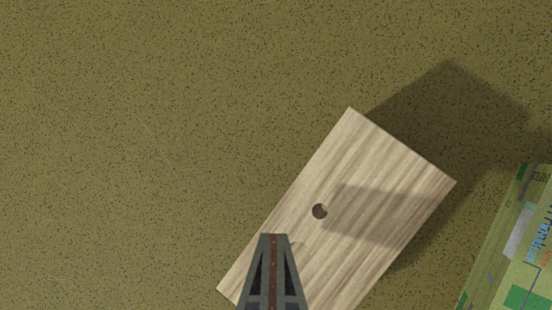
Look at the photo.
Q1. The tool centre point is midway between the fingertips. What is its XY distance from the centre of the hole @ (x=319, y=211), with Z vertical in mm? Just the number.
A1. 16

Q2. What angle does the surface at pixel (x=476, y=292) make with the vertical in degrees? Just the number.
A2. 0

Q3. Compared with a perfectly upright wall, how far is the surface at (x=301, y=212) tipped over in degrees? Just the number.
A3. 90

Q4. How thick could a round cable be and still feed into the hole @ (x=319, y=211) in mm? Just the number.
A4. 7

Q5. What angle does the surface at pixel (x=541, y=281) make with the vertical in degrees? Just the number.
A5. 90

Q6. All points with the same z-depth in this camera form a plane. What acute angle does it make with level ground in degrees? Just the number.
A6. 13

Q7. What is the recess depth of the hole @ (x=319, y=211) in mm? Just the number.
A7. 5

